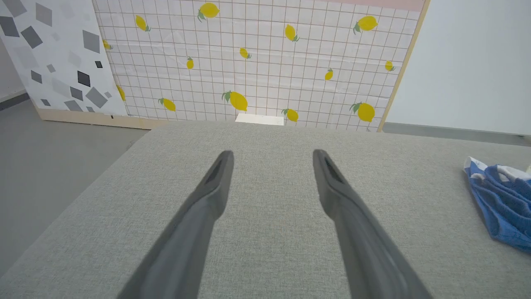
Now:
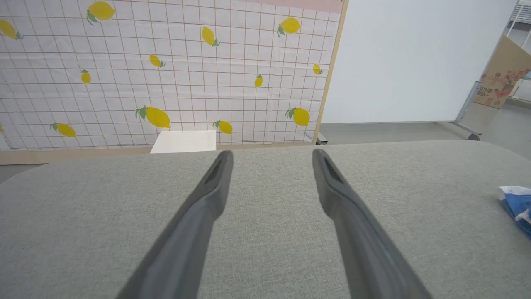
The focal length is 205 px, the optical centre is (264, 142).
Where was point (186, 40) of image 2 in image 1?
[271, 36]
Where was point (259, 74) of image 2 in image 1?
[330, 69]
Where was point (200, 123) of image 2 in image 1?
[271, 110]
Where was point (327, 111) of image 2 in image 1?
[393, 110]
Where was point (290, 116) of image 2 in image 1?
[355, 110]
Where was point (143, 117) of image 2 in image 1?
[227, 100]
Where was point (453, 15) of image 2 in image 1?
out of view
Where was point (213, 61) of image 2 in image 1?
[291, 55]
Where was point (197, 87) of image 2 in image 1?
[273, 77]
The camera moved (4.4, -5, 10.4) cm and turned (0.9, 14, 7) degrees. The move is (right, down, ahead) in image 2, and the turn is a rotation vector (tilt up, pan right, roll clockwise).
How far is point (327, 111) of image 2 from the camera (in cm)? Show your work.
In image 1: (393, 110)
Lens distortion: small
Without the rotation = (393, 110) rotated by (-0.9, -14, -7) degrees = (327, 106)
Disparity in y = 106 - 111 = -5 px, too small to triangulate
Depth ≈ 114.4 cm
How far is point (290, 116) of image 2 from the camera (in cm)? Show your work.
In image 1: (355, 110)
Lens distortion: small
Without the rotation = (355, 110) rotated by (-0.9, -14, -7) degrees = (296, 108)
Disparity in y = 108 - 116 = -8 px, too small to triangulate
Depth ≈ 90.2 cm
